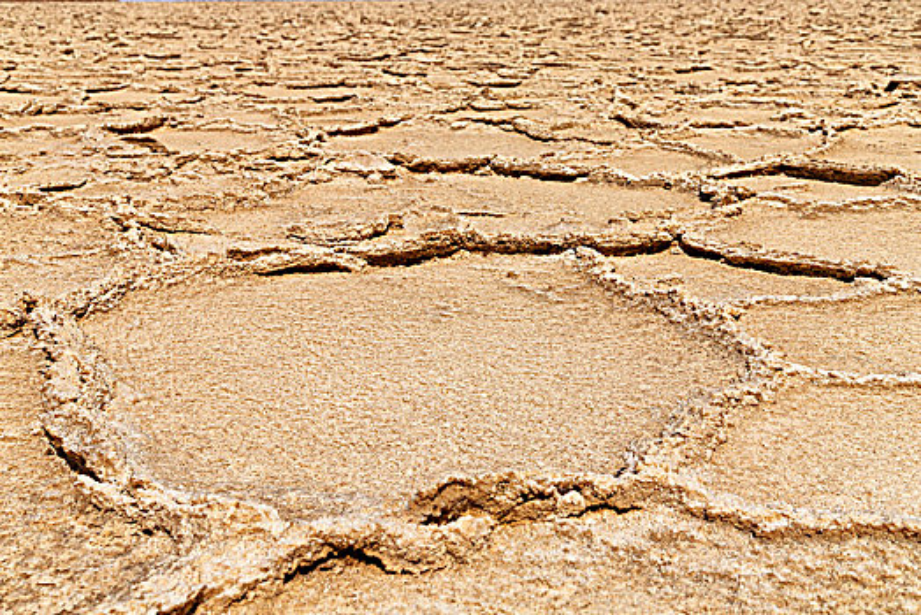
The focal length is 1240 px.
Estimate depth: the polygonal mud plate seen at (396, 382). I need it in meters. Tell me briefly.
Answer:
Close to 2.08 metres.
